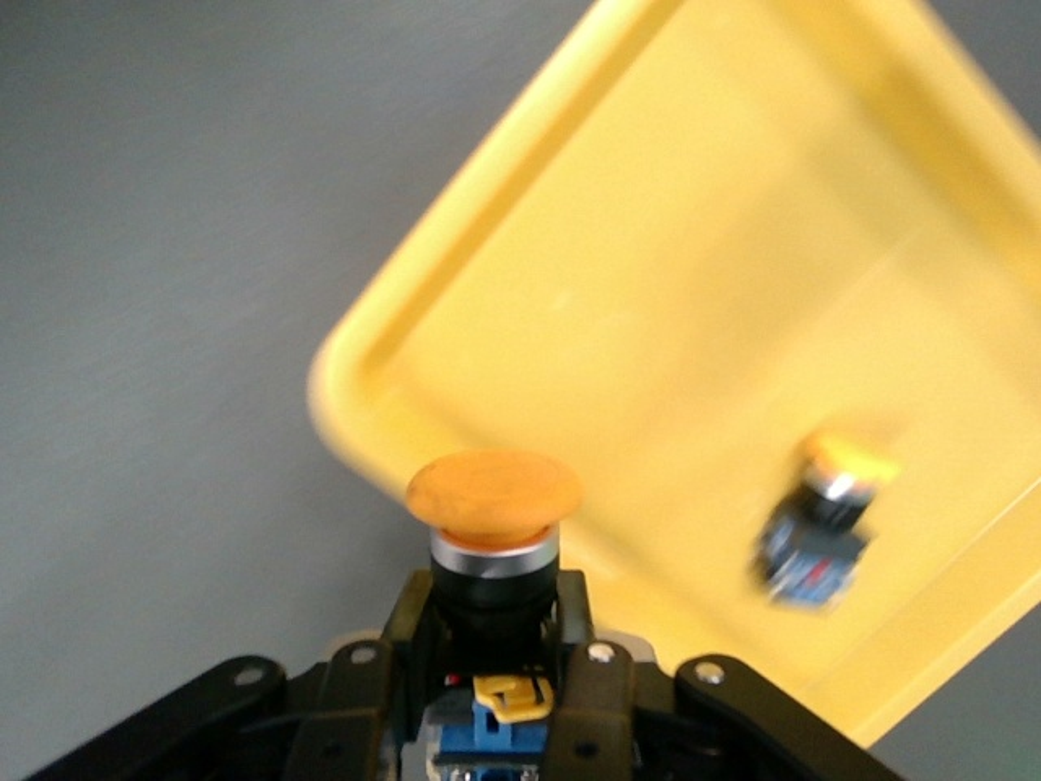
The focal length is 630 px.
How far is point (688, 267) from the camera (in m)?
0.272
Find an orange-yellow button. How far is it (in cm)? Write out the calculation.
Pixel: (493, 500)
Edge pixels: (405, 499), (579, 499)
Size in pixels = 579 - 405 = 174 px
True size: about 3.9 cm
Distance from the camera = focal length * true size / size in pixels = 630 * 3.9 / 174 = 14.1 cm
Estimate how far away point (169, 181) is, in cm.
24.9
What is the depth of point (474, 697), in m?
0.139
